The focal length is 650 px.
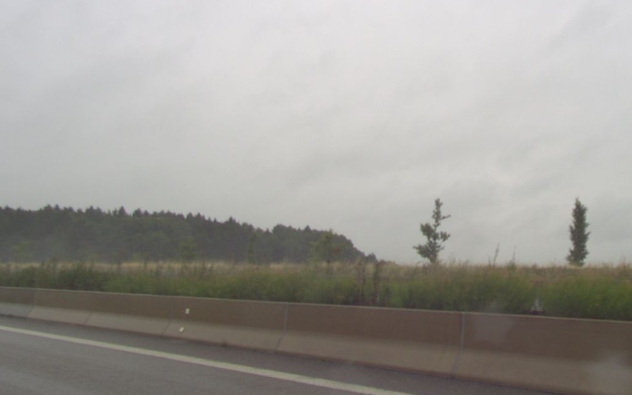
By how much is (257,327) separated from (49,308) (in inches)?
344

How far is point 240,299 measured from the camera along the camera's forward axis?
38.3 feet

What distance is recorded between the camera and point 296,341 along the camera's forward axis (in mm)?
10056

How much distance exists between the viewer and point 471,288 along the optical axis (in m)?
8.39

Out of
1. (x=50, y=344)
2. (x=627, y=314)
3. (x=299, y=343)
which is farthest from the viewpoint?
(x=50, y=344)

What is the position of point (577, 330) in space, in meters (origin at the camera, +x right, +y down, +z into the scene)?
(2.85, 1.40, 6.68)

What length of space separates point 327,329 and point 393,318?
4.24 feet

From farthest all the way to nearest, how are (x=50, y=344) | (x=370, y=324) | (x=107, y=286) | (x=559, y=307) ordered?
(x=107, y=286)
(x=50, y=344)
(x=370, y=324)
(x=559, y=307)

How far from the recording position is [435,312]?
337 inches

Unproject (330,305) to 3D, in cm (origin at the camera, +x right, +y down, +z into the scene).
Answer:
(25, 166, 1023)

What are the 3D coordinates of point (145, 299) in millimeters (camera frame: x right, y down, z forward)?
(-3450, 2054, 13821)

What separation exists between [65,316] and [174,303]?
16.0 feet

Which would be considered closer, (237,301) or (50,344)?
(237,301)

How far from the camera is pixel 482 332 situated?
753cm

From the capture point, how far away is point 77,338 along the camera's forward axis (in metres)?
13.8

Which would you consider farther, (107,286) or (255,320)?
(107,286)

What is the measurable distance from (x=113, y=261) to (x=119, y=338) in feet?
18.5

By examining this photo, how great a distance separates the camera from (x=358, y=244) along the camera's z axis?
10418 millimetres

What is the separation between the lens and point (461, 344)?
7.79 meters

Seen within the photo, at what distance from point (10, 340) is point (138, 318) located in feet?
8.27

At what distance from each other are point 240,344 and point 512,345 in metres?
5.24

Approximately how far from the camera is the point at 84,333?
14856 mm

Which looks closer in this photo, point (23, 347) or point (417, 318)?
point (417, 318)
